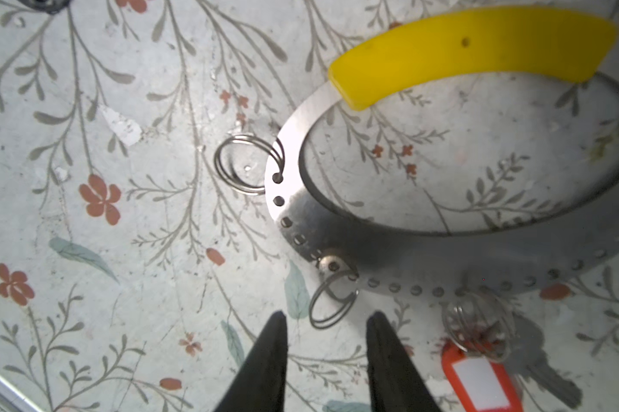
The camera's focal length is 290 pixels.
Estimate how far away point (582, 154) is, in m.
0.096
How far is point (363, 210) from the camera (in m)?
0.107
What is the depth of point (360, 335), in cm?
12.1
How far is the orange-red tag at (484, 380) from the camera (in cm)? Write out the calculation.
Real size ≈ 2.2 cm
Endpoints: (458, 397), (505, 369)
Size in the image = √((505 - 458)² + (397 - 369)²) = 55 px
Distance = focal length × real size / size in the image = 290 × 2.2 / 55 = 11.6 cm
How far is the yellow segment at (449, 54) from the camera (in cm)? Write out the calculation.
Real size ≈ 8.2 cm
Endpoints: (329, 70), (617, 34)
Size in the image = √((617 - 329)² + (70 - 34)²) = 290 px
Distance = focal length × real size / size in the image = 290 × 8.2 / 290 = 8.2 cm
